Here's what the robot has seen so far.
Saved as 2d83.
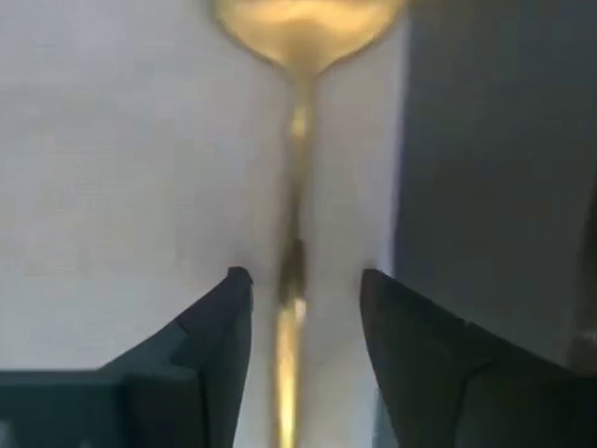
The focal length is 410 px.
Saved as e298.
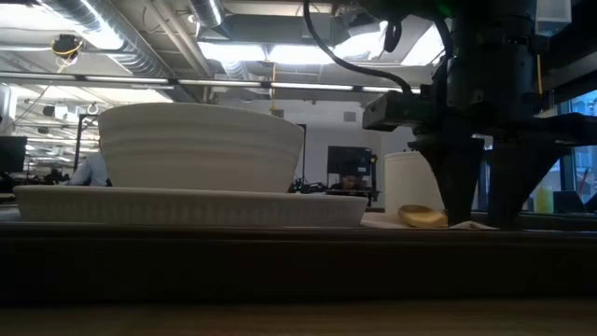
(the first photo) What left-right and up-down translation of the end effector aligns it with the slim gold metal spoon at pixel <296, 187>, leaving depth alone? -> Left 0.005 m; up 0.029 m
